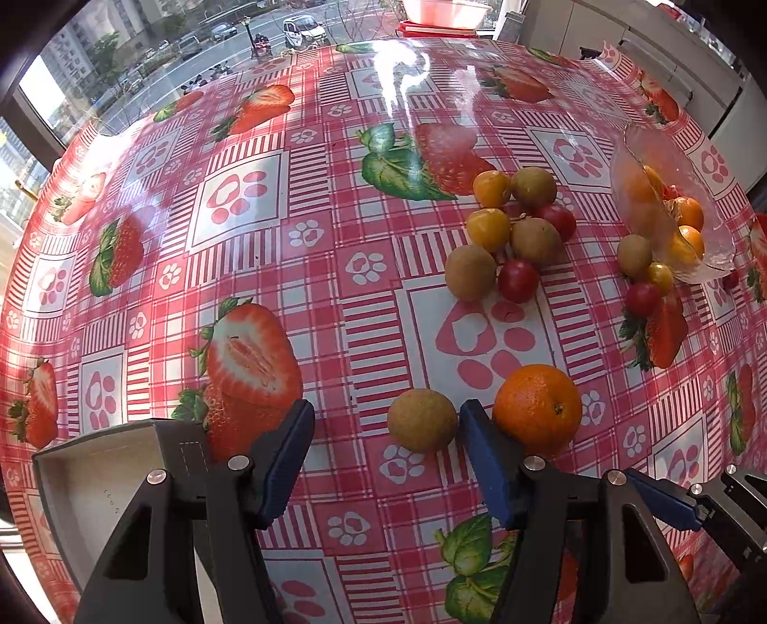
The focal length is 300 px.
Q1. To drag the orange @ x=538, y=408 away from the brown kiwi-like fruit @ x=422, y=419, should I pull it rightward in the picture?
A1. yes

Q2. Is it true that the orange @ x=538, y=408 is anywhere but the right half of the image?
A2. no

